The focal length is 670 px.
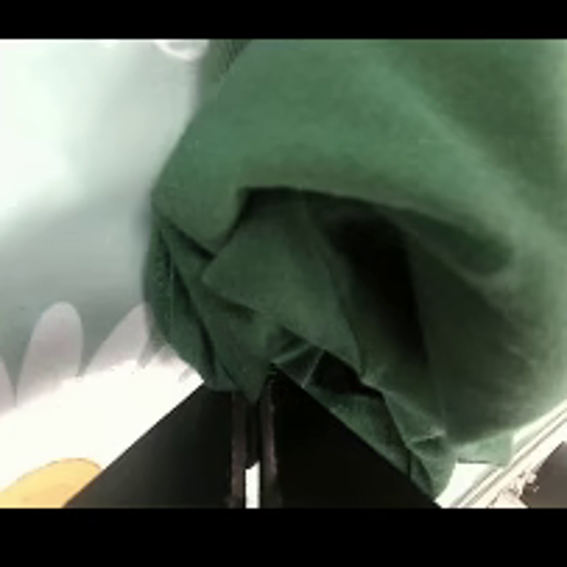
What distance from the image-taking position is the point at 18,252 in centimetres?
12.2

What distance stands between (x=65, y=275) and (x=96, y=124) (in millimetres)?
31

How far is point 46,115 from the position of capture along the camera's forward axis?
11.4 cm

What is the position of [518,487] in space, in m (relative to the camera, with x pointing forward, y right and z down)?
(0.623, 0.216, 0.188)

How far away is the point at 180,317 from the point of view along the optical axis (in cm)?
14.9

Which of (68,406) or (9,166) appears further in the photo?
(68,406)

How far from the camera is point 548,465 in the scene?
0.650 metres

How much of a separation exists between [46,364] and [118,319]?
19 millimetres

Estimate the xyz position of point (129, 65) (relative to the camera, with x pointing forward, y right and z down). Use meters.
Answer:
(0.121, -0.028, -0.040)

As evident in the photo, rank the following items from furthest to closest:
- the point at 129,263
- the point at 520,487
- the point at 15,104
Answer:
the point at 520,487 → the point at 129,263 → the point at 15,104

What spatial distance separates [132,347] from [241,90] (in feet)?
0.217

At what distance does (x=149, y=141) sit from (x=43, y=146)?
23 millimetres

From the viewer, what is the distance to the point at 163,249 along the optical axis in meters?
0.145

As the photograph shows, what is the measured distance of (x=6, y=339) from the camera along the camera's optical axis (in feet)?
0.426

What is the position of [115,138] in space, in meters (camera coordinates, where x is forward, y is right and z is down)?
(0.126, -0.032, -0.028)

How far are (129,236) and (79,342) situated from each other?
26 mm

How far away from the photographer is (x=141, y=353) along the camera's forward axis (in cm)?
16.1

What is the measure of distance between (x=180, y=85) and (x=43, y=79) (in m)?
0.029

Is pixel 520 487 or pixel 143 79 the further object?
pixel 520 487

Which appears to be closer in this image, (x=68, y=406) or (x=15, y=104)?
(x=15, y=104)

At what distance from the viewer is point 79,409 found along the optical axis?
15.4cm

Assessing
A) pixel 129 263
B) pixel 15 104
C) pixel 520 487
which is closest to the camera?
pixel 15 104

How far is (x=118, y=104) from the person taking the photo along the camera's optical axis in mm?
123
